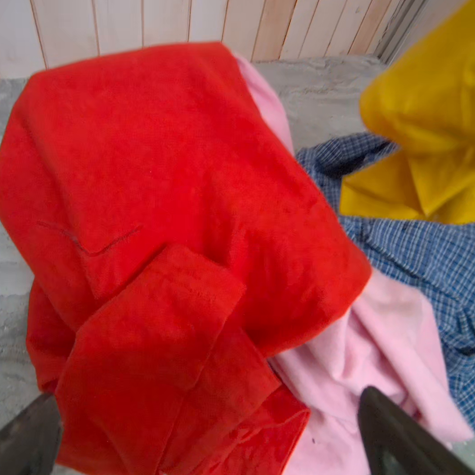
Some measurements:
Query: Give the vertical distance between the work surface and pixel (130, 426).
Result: 83 millimetres
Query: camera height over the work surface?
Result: 269 millimetres
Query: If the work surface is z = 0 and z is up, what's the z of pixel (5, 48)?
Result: 24 millimetres
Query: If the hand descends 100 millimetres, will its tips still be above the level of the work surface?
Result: yes
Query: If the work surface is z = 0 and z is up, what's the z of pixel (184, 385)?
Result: 103 millimetres
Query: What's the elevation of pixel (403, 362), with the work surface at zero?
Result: 123 millimetres
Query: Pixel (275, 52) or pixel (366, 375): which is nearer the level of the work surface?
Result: pixel (275, 52)
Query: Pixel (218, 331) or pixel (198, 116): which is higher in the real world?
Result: pixel (198, 116)
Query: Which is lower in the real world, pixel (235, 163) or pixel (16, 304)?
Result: pixel (16, 304)
